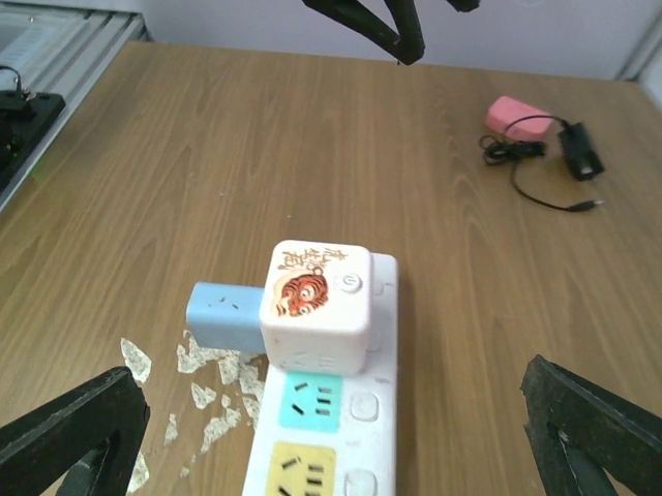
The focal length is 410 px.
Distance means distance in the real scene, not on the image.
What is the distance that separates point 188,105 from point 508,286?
380 mm

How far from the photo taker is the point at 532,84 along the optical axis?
536 millimetres

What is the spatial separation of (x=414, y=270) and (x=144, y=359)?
0.212 meters

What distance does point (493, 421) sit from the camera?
26.3 centimetres

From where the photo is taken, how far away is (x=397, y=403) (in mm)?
266

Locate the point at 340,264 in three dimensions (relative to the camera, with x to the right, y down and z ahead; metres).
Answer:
(0.004, 0.008, 0.219)

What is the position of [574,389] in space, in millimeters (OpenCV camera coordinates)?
(46, 26, 75)

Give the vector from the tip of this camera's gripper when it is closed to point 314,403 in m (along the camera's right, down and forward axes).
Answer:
(-0.011, 0.055, 0.136)

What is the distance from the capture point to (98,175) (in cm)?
37.5

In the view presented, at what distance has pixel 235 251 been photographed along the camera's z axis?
1.090 ft

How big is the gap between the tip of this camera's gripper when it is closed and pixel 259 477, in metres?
0.145

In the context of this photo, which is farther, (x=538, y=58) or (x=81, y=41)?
(x=538, y=58)

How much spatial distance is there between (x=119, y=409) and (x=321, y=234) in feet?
0.894

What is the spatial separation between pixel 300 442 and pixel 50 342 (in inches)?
7.43

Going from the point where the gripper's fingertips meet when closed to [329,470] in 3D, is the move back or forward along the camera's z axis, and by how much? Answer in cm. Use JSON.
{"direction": "forward", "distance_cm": 11.5}

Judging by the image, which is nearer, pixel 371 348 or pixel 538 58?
pixel 371 348

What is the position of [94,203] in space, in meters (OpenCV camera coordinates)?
(-0.210, -0.041, 0.354)

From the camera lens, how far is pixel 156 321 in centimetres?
28.9

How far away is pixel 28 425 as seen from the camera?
0.064 meters

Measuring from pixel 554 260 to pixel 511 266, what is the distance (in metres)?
0.042

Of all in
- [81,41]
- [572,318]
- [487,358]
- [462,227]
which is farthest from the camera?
[81,41]

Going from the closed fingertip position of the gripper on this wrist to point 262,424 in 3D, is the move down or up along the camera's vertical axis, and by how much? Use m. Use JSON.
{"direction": "down", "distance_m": 0.064}

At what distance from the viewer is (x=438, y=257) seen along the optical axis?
343mm

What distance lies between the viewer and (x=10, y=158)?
366 millimetres

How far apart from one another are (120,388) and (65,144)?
40.8cm

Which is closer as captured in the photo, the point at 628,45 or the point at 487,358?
the point at 487,358

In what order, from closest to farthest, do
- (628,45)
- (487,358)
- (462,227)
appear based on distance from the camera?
(487,358)
(462,227)
(628,45)
